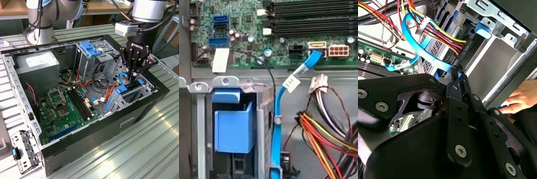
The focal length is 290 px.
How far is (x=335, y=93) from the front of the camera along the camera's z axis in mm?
320

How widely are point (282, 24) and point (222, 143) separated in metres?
0.170

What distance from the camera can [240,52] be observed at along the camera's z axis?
1.042ft

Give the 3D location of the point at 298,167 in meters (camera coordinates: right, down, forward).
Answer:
(0.032, 0.086, 0.334)

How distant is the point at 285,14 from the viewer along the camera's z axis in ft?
1.008

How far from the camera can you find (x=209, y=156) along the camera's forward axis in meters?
0.189

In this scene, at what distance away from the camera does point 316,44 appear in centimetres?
30.5

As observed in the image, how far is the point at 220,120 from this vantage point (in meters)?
0.180

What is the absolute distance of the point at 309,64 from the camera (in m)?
0.265

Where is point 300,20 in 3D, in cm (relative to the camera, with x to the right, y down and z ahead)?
(3.2, -7.2, 30.7)

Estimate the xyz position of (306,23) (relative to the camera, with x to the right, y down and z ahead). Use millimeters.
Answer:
(39, -69, 307)

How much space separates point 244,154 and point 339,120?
14.1 cm

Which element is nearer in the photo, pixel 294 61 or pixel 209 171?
pixel 209 171

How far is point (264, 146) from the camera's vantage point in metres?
0.197

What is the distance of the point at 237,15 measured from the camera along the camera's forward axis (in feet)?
1.041

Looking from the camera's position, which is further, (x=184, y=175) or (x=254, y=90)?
(x=184, y=175)

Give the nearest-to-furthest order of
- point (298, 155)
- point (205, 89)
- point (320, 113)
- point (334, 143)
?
point (205, 89) < point (334, 143) < point (320, 113) < point (298, 155)

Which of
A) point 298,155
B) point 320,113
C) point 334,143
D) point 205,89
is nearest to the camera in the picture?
point 205,89

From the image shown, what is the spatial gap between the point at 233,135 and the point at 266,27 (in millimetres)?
152

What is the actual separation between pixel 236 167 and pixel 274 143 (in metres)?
0.077

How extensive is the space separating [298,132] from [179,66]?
14.9 centimetres

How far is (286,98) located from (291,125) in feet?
0.096
